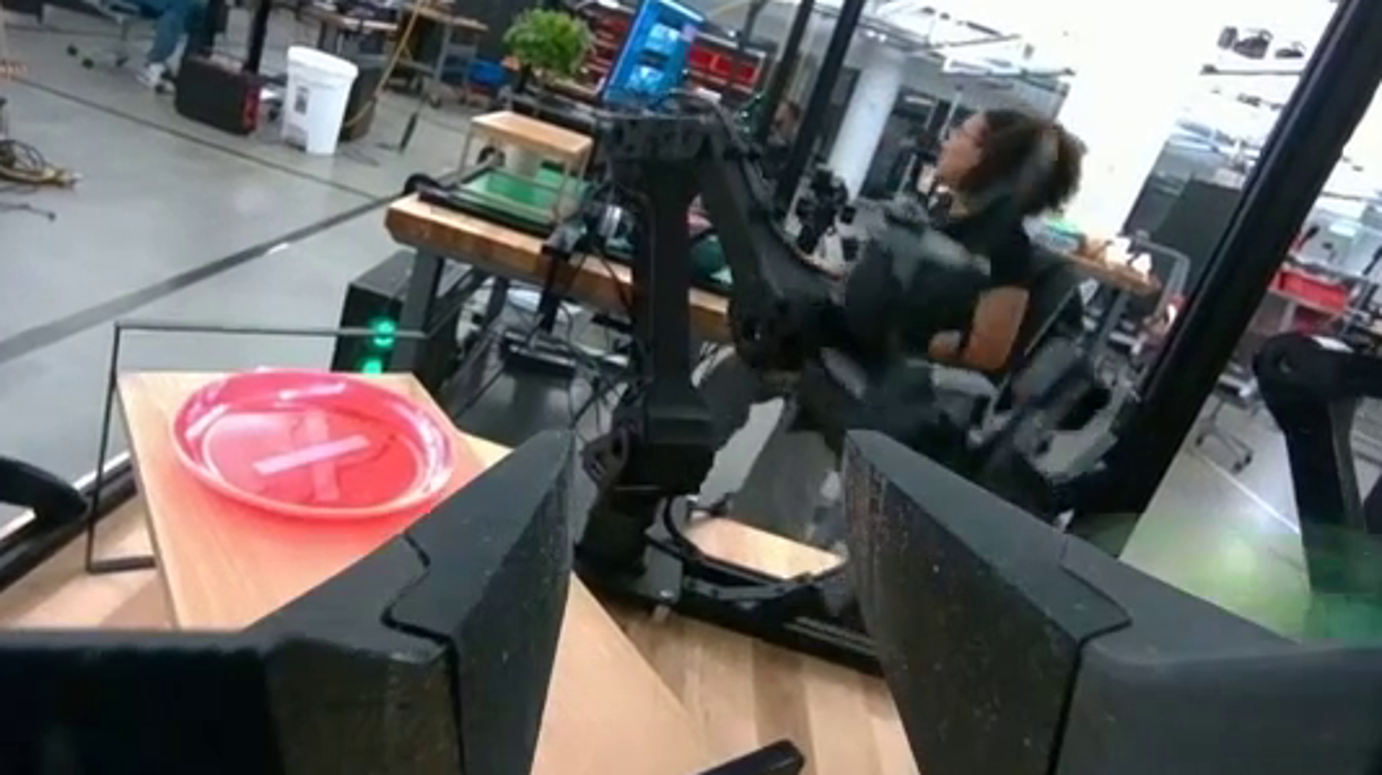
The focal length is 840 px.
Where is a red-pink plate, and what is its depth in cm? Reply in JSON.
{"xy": [312, 444], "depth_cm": 49.1}
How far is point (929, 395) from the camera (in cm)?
46.1
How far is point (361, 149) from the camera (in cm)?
564.3
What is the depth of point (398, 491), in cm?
47.6
